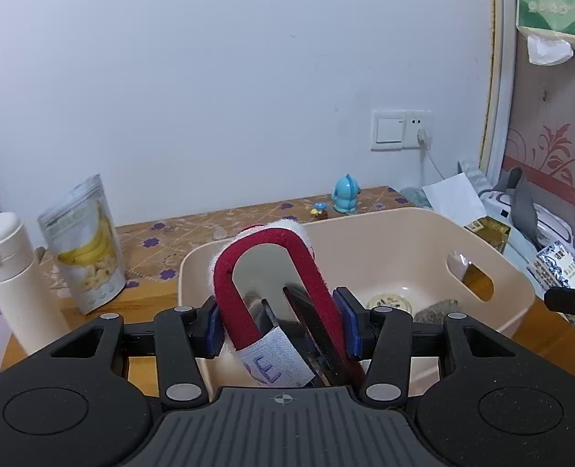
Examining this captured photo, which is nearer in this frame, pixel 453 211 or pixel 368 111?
pixel 453 211

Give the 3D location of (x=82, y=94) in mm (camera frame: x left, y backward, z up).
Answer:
(350, -465, 232)

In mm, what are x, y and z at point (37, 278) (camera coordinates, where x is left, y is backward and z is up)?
(245, -265, -49)

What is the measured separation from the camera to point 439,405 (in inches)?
2.17

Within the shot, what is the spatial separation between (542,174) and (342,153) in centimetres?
54.4

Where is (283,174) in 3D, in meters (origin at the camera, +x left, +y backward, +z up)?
(0.008, -0.671, 0.119)

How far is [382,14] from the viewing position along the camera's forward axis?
568mm

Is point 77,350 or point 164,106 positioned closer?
point 77,350

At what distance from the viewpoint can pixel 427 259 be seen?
1.322 ft

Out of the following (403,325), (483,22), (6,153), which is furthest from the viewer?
(483,22)

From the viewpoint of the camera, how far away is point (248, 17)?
19.70 inches

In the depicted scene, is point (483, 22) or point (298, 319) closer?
point (298, 319)

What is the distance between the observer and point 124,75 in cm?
47.8

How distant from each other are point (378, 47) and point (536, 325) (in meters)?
0.586

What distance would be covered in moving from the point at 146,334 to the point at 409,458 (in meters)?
0.080

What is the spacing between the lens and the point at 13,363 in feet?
0.974

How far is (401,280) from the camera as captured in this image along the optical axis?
429 millimetres

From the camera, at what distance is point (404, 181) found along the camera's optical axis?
31.06 inches

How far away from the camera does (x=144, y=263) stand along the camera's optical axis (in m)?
0.498

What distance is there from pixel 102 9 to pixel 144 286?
0.456m

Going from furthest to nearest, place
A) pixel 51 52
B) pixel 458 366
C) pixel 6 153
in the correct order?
pixel 6 153 → pixel 51 52 → pixel 458 366

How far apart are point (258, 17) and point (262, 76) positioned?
11.1 cm

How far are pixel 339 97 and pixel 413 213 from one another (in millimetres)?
347
